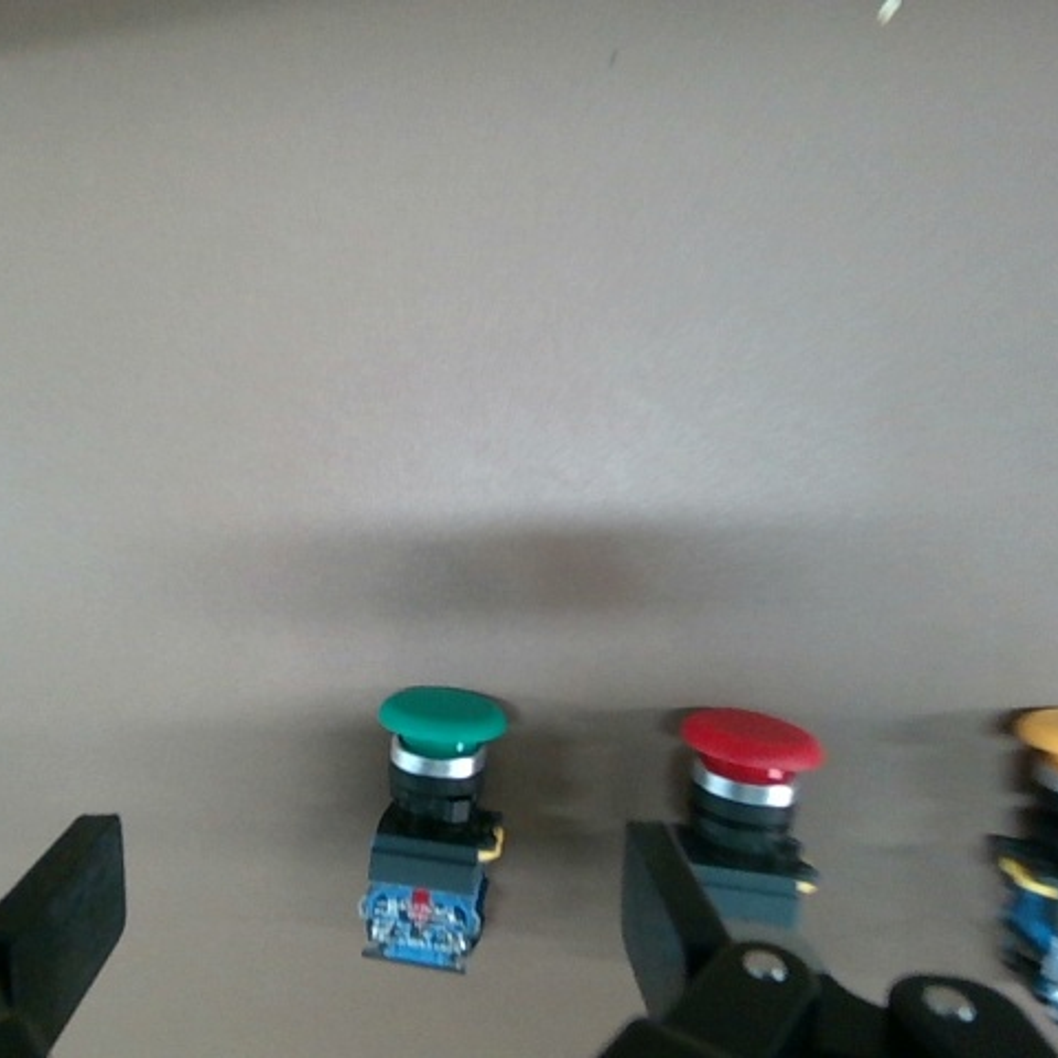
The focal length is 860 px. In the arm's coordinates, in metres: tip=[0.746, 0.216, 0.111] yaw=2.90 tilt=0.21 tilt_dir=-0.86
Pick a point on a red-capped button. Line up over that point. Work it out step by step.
Red-capped button: at (748, 799)
Where the gripper would land: (447, 741)
Gap right in the image ≈ 0.083 m
Gap up in the image ≈ -0.016 m
Image right, in the arm's axes = (cos(yaw), sin(yaw)) = (cos(2.90), sin(2.90)) = (-0.971, 0.239)
Image up, in the arm's axes = (-sin(yaw), cos(yaw)) = (-0.239, -0.971)
Move = gap right × image right + gap up × image up = 0.083 × (-0.971, 0.239) + (-0.016) × (-0.239, -0.971) = (-0.077, 0.035) m
Target = tip + move = (0.746, 0.216) + (-0.077, 0.035) = (0.669, 0.251) m
Distance to move = √((-0.077)² + 0.035²) = 0.085 m
Lined up before the move (within 0.02 m)? 0.085 ≥ 0.02, so no
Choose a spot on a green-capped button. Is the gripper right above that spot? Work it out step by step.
Green-capped button: at (441, 821)
Where the gripper would land: (447, 741)
Gap right in the image ≈ -0.004 m
Gap up in the image ≈ -0.027 m
Image right, in the arm's axes = (cos(yaw), sin(yaw)) = (cos(2.90), sin(2.90)) = (-0.971, 0.239)
Image up, in the arm's axes = (-sin(yaw), cos(yaw)) = (-0.239, -0.971)
Move = gap right × image right + gap up × image up = -0.004 × (-0.971, 0.239) + (-0.027) × (-0.239, -0.971) = (0.010, 0.025) m
Target = tip + move = (0.746, 0.216) + (0.010, 0.025) = (0.756, 0.241) m
Distance to move = √(0.010² + 0.025²) = 0.027 m
Lined up (within 0.02 m)? 0.027 ≥ 0.02, so no
